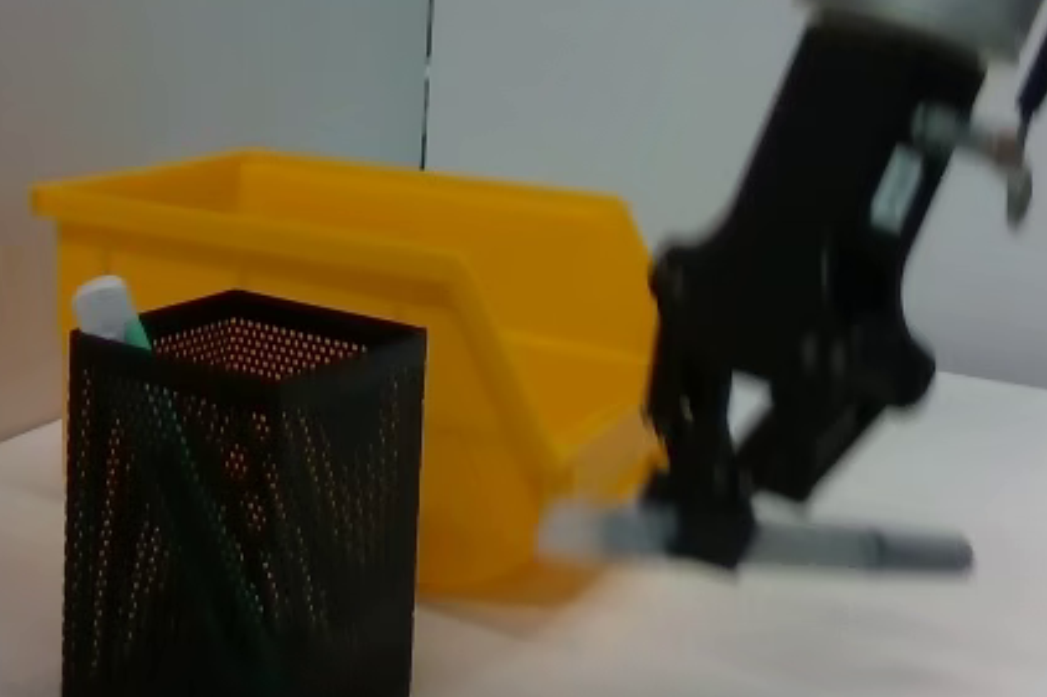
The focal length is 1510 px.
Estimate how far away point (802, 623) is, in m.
0.499
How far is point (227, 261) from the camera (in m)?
0.519
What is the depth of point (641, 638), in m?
0.482
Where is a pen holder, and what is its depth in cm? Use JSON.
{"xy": [241, 512], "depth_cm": 37.5}
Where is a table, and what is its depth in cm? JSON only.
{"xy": [827, 648], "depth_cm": 48.1}
